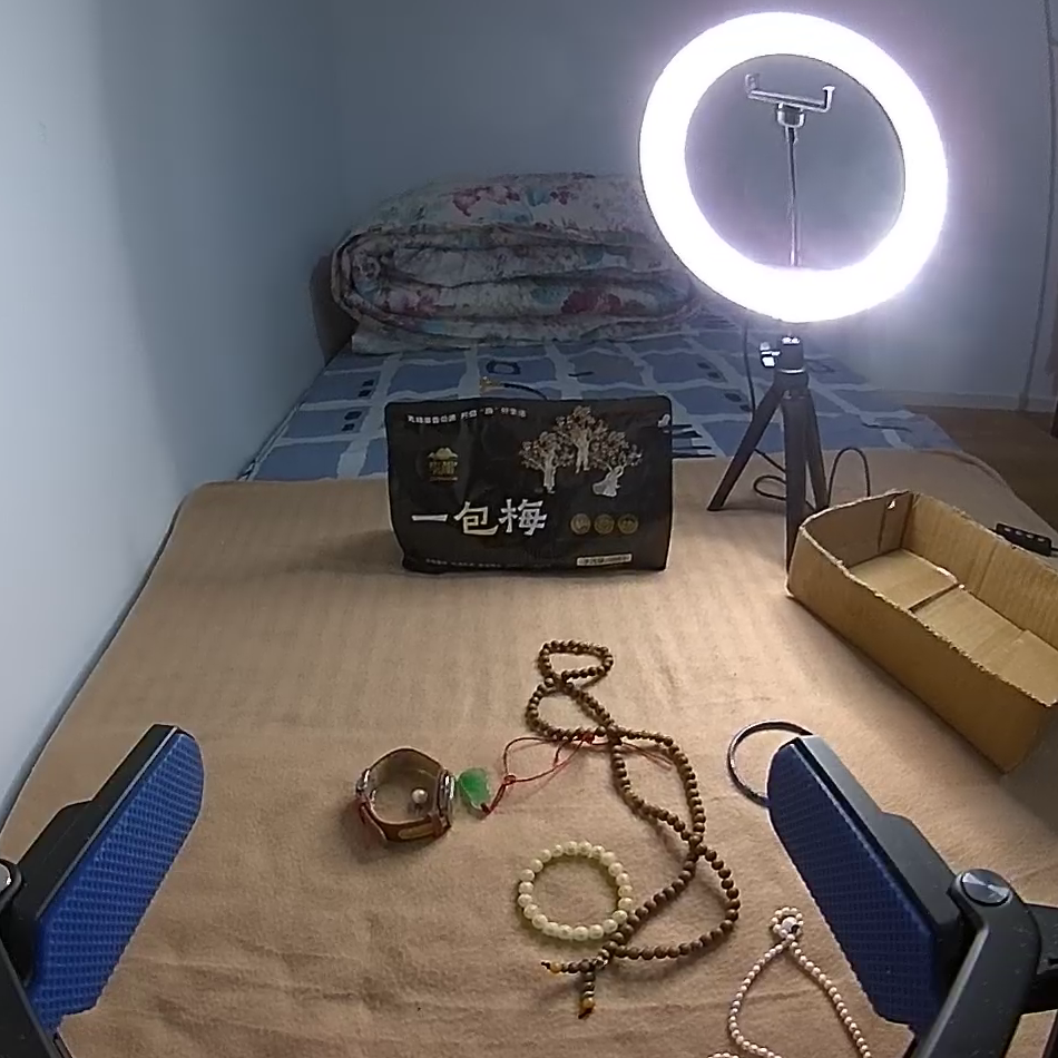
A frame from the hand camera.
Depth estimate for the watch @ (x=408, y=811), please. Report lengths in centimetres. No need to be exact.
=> 38
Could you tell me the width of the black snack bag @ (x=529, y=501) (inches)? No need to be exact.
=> 6
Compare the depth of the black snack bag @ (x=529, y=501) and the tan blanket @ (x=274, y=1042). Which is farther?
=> black snack bag
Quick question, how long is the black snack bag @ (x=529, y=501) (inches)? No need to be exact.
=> 9
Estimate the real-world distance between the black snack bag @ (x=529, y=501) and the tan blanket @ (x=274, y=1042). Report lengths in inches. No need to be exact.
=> 17
